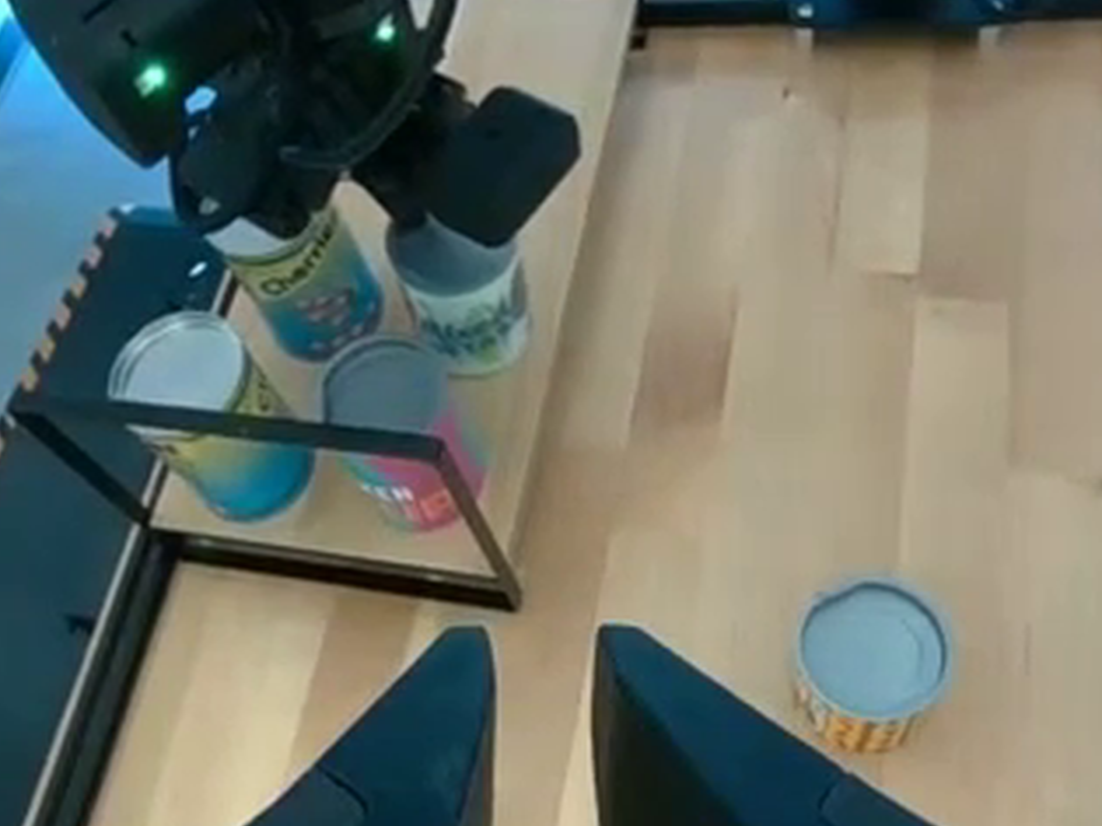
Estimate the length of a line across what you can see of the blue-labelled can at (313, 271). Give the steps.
True span ≈ 5.6 cm
Opposite edges: (260, 302), (354, 248)
Span in the image = √((354 − 260)² + (302 − 248)²) = 108 px
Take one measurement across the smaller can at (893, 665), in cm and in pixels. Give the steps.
True span ≈ 6.2 cm
Opposite edges: (799, 665), (949, 665)
Span in the image = 949 − 799 = 150 px
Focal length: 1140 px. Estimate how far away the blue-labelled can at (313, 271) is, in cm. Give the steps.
Distance = focal length × true span ÷ span in the image = 1140 × 5.6 ÷ 108 = 59.1 cm
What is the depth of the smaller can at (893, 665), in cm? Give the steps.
Distance = focal length × true span ÷ span in the image = 1140 × 6.2 ÷ 150 = 47.1 cm
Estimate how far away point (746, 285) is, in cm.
64.3
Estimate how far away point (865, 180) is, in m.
0.655
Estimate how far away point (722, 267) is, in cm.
65.2
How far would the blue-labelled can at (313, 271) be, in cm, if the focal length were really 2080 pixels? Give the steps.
Distance = focal length × true span ÷ span in the image = 2080 × 5.6 ÷ 108 = 107.9 cm
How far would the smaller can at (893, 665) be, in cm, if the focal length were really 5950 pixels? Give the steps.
Distance = focal length × true span ÷ span in the image = 5950 × 6.2 ÷ 150 = 245.9 cm
